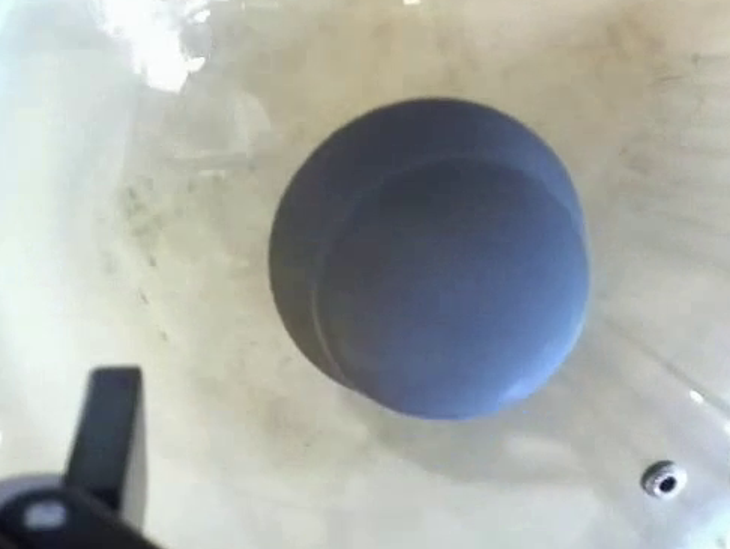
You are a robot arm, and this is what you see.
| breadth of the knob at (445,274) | 6 cm. |
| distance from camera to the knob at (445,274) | 20 cm. |
